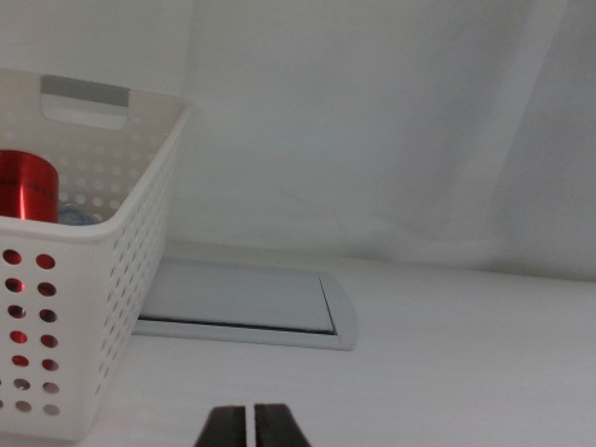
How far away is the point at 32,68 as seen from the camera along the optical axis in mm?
472

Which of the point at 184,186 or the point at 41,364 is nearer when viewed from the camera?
the point at 41,364

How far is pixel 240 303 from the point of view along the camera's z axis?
455 millimetres

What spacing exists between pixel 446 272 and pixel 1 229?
0.381 metres

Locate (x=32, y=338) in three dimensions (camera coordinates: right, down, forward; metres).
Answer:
(-0.131, 0.057, 0.283)

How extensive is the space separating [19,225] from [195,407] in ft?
0.539

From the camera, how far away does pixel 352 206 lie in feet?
1.900

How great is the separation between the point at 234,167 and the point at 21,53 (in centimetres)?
19.9

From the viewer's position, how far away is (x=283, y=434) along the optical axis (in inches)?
3.43

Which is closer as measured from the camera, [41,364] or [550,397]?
[41,364]

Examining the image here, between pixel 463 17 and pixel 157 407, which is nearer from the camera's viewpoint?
pixel 157 407

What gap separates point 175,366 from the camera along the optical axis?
385 millimetres

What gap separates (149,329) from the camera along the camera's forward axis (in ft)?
1.362

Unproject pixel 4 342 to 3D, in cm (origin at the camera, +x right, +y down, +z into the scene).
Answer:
(-14.6, 5.9, 28.4)

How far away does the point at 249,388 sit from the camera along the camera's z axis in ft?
1.242

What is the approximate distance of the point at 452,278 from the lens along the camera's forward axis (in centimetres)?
51.9

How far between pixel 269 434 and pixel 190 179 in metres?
0.465

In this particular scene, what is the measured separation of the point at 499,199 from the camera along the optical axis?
596mm

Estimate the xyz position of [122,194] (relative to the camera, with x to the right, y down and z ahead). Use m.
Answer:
(-0.160, -0.026, 0.527)

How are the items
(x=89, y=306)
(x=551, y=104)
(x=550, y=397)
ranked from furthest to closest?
(x=551, y=104), (x=550, y=397), (x=89, y=306)

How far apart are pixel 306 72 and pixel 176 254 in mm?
195

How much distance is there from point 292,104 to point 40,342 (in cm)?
30.8

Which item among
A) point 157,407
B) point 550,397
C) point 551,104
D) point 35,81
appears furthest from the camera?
point 551,104
